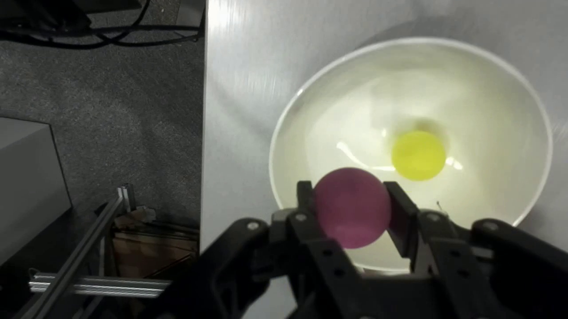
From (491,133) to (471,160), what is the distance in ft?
0.097

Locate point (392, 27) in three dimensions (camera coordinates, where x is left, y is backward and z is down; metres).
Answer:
(-0.080, -0.245, -0.100)

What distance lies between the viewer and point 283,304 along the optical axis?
0.412m

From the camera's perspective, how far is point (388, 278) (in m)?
0.096

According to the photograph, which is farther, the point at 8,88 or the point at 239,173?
the point at 8,88

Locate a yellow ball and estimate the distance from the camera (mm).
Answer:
(418, 156), 248 mm

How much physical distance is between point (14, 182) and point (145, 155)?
1.426ft

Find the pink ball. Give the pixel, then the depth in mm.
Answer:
[352,217], 149 mm

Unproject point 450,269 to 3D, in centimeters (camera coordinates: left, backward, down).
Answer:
(-4.6, -9.0, 3.0)

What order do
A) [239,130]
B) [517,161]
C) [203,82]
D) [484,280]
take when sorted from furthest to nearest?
1. [203,82]
2. [239,130]
3. [517,161]
4. [484,280]

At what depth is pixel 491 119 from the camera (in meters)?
0.225

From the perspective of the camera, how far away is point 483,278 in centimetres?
8.7

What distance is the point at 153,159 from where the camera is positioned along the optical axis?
1.286 metres

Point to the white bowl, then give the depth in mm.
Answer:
[493,133], 228 mm

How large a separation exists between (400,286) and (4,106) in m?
1.612

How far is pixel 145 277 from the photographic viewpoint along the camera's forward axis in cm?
146.9

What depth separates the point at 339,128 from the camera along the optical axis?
0.874ft

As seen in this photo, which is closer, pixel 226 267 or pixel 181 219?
pixel 226 267

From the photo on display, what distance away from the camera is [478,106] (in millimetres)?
228

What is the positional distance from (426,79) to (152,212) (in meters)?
1.384
